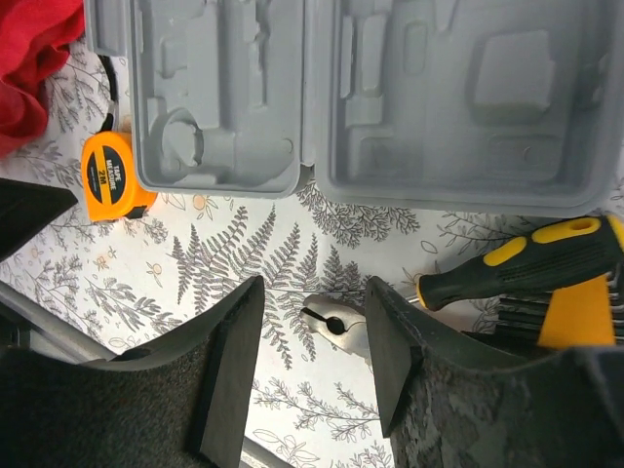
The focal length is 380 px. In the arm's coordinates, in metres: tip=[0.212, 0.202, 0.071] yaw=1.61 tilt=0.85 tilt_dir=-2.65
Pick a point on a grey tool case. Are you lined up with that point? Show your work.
Grey tool case: pixel (391, 107)
Spot straight below the gripper: (368, 259)
Offset right in the image ≈ 0.014 m
Offset up in the image ≈ 0.076 m
Image right, in the arm's axes = (cos(yaw), sin(yaw)) = (cos(1.61), sin(1.61)) = (-0.039, 0.999)
Image up, in the arm's axes = (-sin(yaw), cos(yaw)) = (-0.999, -0.039)
Move = offset right × image right + offset up × image up = 0.014 × (-0.039, 0.999) + 0.076 × (-0.999, -0.039) = (-0.076, 0.011) m
New position = tip + move = (0.212, 0.202) + (-0.076, 0.011) = (0.136, 0.213) m
Distance to move = √((-0.076)² + 0.011²) = 0.077 m
Lined up (within 0.02 m)? 0.077 ≥ 0.02, so no
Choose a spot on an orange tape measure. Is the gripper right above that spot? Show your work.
Orange tape measure: pixel (116, 175)
Spot straight below the gripper: (368, 259)
Offset right in the image ≈ -0.170 m
Offset up in the image ≈ 0.048 m
Image right, in the arm's axes = (cos(yaw), sin(yaw)) = (cos(1.61), sin(1.61)) = (-0.039, 0.999)
Image up, in the arm's axes = (-sin(yaw), cos(yaw)) = (-0.999, -0.039)
Move = offset right × image right + offset up × image up = -0.170 × (-0.039, 0.999) + 0.048 × (-0.999, -0.039) = (-0.041, -0.172) m
New position = tip + move = (0.212, 0.202) + (-0.041, -0.172) = (0.171, 0.030) m
Distance to move = √((-0.041)² + (-0.172)²) = 0.177 m
Lined up (within 0.02 m)? 0.177 ≥ 0.02, so no
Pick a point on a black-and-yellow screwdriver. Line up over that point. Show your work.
Black-and-yellow screwdriver: pixel (523, 261)
Spot straight below the gripper: (368, 259)
Offset right in the image ≈ 0.072 m
Offset up in the image ≈ 0.008 m
Image right, in the arm's axes = (cos(yaw), sin(yaw)) = (cos(1.61), sin(1.61)) = (-0.039, 0.999)
Image up, in the arm's axes = (-sin(yaw), cos(yaw)) = (-0.999, -0.039)
Move = offset right × image right + offset up × image up = 0.072 × (-0.039, 0.999) + 0.008 × (-0.999, -0.039) = (-0.011, 0.072) m
New position = tip + move = (0.212, 0.202) + (-0.011, 0.072) = (0.201, 0.274) m
Distance to move = √((-0.011)² + 0.072²) = 0.073 m
Lined up already (within 0.02 m)? 0.073 ≥ 0.02, so no
